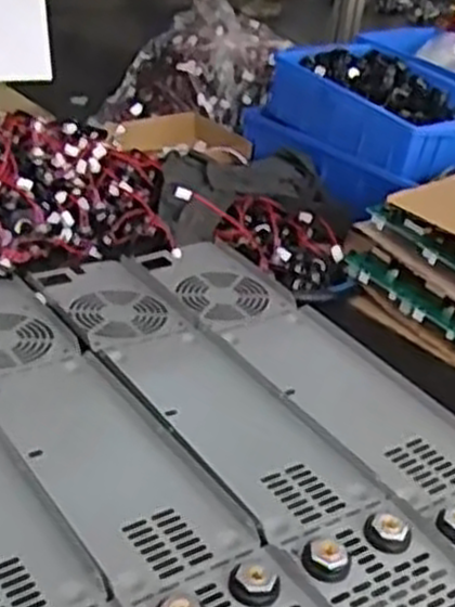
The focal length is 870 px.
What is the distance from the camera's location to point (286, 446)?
636 mm

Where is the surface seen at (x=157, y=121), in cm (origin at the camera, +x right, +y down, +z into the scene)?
(-9.2, -23.9, 113.5)

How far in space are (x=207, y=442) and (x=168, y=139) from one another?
0.58 metres

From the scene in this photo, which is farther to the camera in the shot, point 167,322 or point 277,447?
point 167,322

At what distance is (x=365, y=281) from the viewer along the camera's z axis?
846 mm

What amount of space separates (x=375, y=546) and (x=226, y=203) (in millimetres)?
460

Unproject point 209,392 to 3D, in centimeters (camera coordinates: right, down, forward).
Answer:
(-1.4, 7.0, 68.6)

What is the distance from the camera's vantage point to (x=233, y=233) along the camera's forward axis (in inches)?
35.80

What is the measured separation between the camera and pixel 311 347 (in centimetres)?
76.2

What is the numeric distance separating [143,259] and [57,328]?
15.3 cm

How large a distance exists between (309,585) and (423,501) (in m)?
0.12

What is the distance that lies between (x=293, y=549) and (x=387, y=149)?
51.2cm

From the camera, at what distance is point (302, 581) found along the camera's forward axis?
53.0cm

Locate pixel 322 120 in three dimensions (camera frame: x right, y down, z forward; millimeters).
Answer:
(110, -212, 1001)

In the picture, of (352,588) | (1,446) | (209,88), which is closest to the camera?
(352,588)

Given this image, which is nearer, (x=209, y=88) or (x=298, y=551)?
(x=298, y=551)

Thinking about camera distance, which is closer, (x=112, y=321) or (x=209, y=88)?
(x=112, y=321)

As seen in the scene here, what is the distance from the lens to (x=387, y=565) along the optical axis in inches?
21.63

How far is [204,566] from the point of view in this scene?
1.748 feet

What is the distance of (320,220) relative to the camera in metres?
0.94

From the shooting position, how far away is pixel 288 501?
58.7 cm

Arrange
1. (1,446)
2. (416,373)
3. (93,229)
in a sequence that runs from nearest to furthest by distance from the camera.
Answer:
(1,446) < (416,373) < (93,229)

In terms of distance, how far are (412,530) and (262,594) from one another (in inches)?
4.68
